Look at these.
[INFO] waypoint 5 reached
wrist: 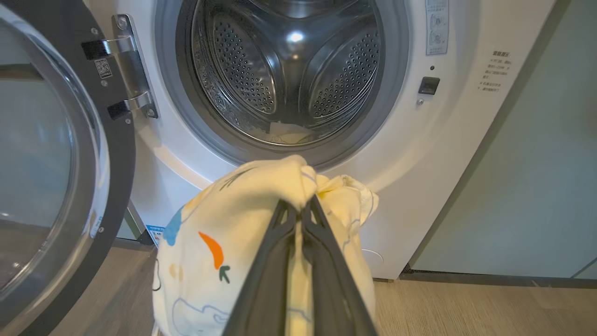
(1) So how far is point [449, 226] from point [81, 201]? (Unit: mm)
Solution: 565 millimetres
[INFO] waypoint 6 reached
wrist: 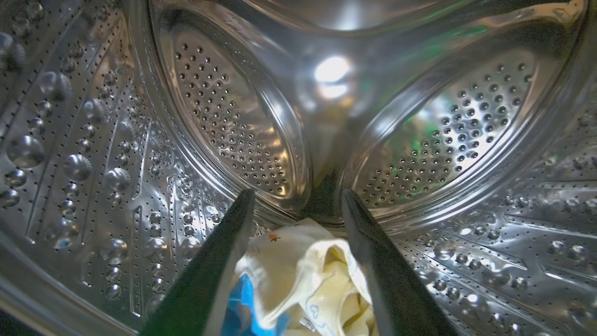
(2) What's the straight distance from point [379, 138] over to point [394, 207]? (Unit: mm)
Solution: 116 millimetres
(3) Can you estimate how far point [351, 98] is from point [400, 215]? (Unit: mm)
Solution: 194 millimetres
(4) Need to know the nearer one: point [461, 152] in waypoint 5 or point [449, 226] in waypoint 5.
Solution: point [461, 152] in waypoint 5
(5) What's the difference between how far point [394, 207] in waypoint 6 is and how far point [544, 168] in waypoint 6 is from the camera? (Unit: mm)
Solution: 111 millimetres
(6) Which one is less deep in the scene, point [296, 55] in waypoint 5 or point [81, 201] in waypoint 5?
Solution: point [81, 201] in waypoint 5
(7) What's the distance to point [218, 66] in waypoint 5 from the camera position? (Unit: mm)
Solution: 373 millimetres
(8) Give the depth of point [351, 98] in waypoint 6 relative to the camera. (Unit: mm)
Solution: 280 millimetres
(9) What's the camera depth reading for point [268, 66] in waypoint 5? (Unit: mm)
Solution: 365 millimetres
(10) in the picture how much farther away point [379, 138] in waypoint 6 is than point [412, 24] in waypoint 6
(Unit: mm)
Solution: 81 millimetres
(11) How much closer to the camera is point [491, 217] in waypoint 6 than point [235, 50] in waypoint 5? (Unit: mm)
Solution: 89 millimetres
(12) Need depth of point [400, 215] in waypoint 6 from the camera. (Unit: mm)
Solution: 345 millimetres
